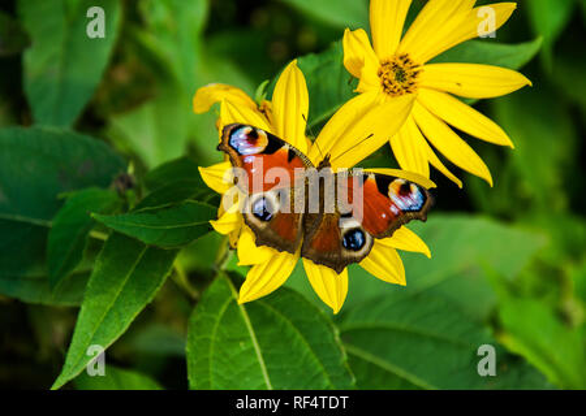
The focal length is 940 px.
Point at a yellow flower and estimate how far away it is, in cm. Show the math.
Location: (327, 142)
Edges: (275, 87), (343, 303)
Apparent span = √((343 - 275)² + (303 - 87)²) = 226 px
Real span ≈ 5.8 cm
Distance from the camera = focal length × real span / apparent span = 940 × 5.8 / 226 = 24.1 cm
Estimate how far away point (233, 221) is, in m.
0.23
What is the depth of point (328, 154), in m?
0.25
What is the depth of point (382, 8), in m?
0.25
